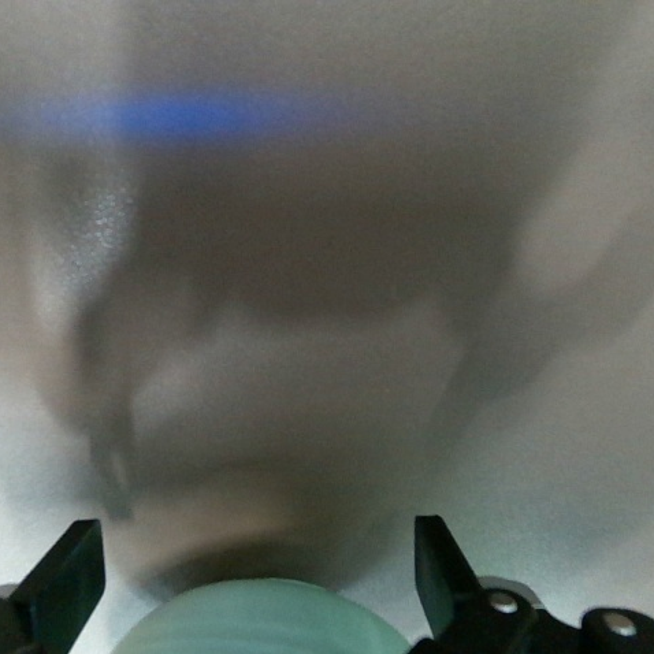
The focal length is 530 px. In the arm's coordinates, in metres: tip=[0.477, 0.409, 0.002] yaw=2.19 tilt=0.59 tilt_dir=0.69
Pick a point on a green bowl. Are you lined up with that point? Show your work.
Green bowl: at (253, 628)
Going straight down, the gripper lands at: (261, 523)
Error right in the image: about -0.002 m
Error up in the image: about -0.003 m
Image right, in the arm's axes = (cos(yaw), sin(yaw)) = (cos(2.19), sin(2.19)) = (-0.580, 0.814)
Image up, in the arm's axes = (-sin(yaw), cos(yaw)) = (-0.814, -0.580)
Move = error right * image right + error up * image up = -0.002 * (-0.580, 0.814) + (-0.003) * (-0.814, -0.580) = (0.004, 0.000) m
Goal = tip + move = (0.477, 0.409) + (0.004, 0.000) = (0.481, 0.409) m
Length of the move = sqrt(0.004^2 + 0.000^2) = 0.004 m
Lined up (within 0.02 m)? 0.004 < 0.02, so yes
